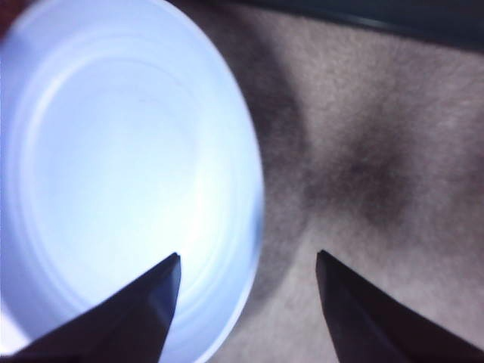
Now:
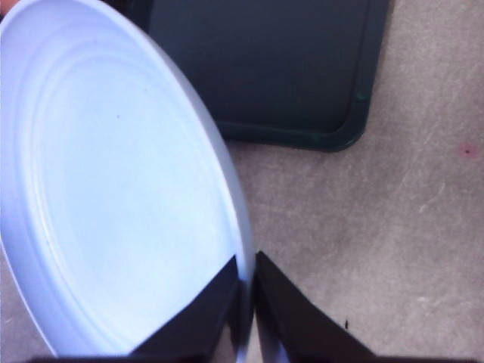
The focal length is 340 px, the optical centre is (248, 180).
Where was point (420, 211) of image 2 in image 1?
out of view
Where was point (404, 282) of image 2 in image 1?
out of view
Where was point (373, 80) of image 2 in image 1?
out of view
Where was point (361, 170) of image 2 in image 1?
out of view
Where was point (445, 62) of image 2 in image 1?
out of view
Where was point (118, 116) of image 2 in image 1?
out of view
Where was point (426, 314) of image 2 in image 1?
out of view
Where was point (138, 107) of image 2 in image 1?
out of view
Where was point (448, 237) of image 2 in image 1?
out of view
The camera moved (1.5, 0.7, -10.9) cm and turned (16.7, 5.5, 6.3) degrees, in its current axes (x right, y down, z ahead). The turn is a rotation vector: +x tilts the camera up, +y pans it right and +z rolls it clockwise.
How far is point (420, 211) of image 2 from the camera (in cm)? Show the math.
Match in image 1: out of view, so can't triangulate
Estimated depth ≈ 21.8 cm
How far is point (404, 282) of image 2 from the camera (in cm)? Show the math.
Match in image 1: out of view, so can't triangulate
Estimated depth ≈ 21.4 cm
